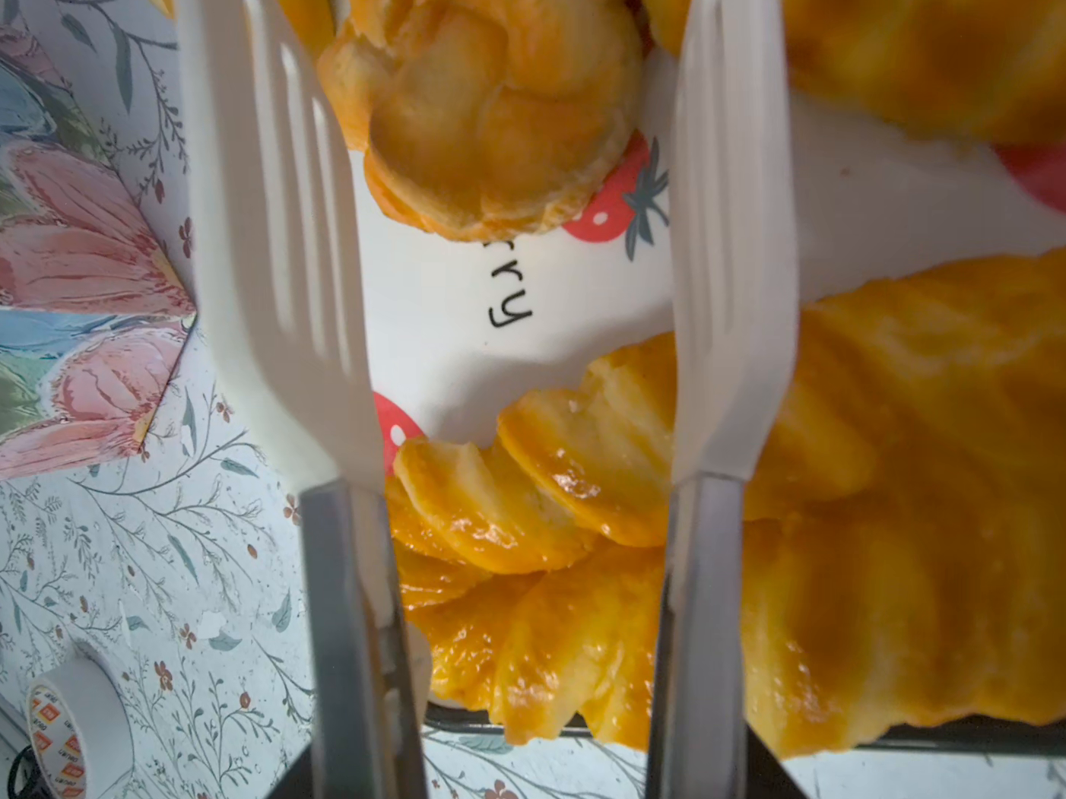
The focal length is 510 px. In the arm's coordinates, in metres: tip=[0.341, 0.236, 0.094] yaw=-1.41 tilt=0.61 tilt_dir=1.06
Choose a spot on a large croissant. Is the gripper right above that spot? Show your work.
Large croissant: pixel (1011, 491)
Spot straight below the gripper: (608, 610)
Gap right in the picture ~ 0.074 m
Gap up in the picture ~ 0.039 m
Picture right, in the arm's axes = (cos(yaw), sin(yaw)) = (cos(-1.41), sin(-1.41)) = (0.160, -0.987)
Picture up, in the arm's axes = (-sin(yaw), cos(yaw)) = (0.987, 0.160)
Move = gap right * picture right + gap up * picture up = 0.074 * (0.160, -0.987) + 0.039 * (0.987, 0.160) = (0.050, -0.067) m
Goal = tip + move = (0.341, 0.236) + (0.050, -0.067) = (0.391, 0.169) m
Length of the move = sqrt(0.050**2 + (-0.067)**2) = 0.084 m
Lined up (within 0.02 m)? 0.084 >= 0.02, so no
